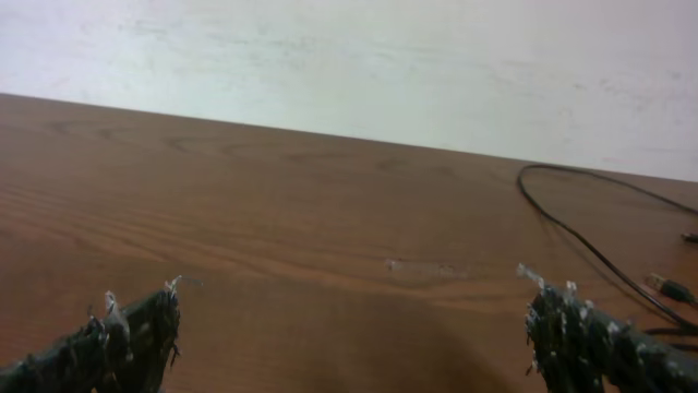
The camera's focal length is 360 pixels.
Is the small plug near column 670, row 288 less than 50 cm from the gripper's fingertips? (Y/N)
Y
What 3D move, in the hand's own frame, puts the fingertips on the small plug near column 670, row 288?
right by 32.2 cm, down by 15.9 cm and forward by 21.0 cm
